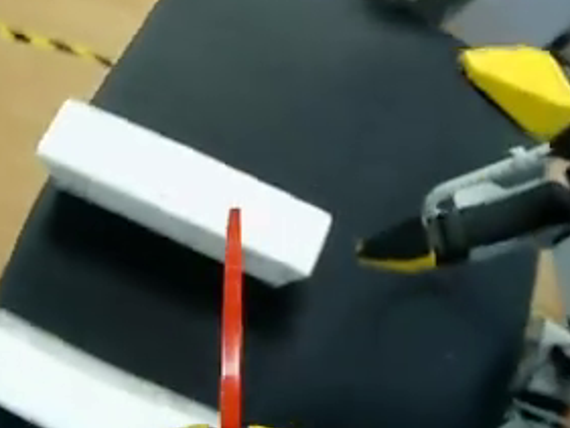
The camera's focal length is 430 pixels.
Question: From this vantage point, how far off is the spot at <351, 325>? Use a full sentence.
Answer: The distance from the camera to the spot at <351, 325> is 49.5 centimetres.

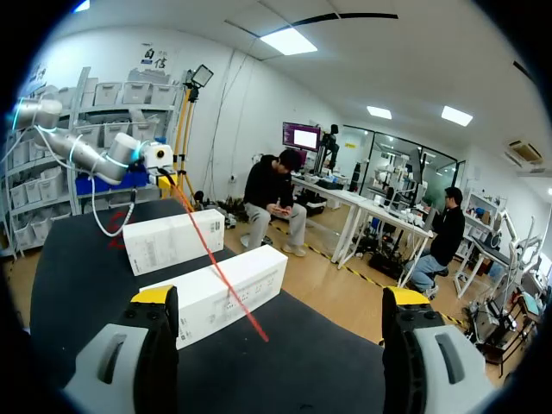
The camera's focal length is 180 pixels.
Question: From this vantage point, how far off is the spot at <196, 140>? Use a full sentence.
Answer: The distance from the camera to the spot at <196, 140> is 226.8 centimetres.

